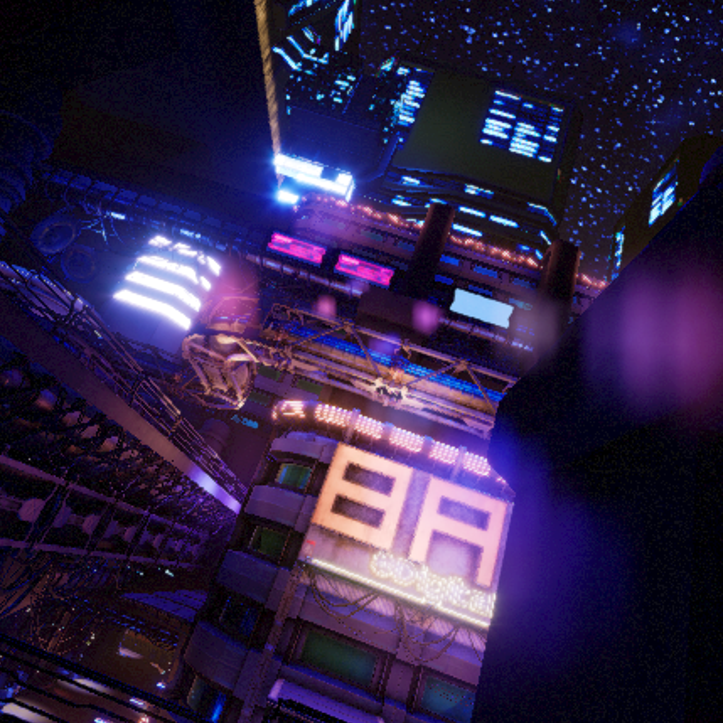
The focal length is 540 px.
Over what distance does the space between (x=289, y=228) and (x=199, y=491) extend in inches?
1746

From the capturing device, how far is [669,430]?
2.93m

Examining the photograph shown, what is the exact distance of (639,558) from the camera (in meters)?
2.89

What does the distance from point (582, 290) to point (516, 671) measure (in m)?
67.1

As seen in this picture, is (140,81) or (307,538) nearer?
(307,538)

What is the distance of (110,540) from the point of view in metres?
27.1

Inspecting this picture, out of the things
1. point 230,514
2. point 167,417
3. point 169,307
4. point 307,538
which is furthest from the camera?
point 169,307

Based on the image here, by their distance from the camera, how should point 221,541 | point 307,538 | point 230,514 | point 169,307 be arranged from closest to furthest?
point 307,538, point 230,514, point 221,541, point 169,307

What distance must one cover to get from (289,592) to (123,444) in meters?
8.82

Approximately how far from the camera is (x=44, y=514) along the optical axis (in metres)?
20.5

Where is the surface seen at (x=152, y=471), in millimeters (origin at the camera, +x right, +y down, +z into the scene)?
(-9611, 4888, 25523)

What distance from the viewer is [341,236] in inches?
2597

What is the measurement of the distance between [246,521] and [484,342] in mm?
41053

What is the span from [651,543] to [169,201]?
64418 mm

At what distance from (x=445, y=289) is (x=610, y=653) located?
2208 inches

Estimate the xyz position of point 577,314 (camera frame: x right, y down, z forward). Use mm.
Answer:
(25803, -5917, 63941)

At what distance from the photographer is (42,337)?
12.9 metres

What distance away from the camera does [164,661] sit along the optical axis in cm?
7681

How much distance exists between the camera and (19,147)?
2077 inches

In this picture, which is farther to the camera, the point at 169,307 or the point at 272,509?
the point at 169,307

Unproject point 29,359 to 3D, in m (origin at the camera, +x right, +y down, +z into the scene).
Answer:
(-7.76, -0.10, 12.75)

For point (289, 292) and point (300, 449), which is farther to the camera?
point (289, 292)

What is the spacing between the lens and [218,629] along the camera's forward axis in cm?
2358
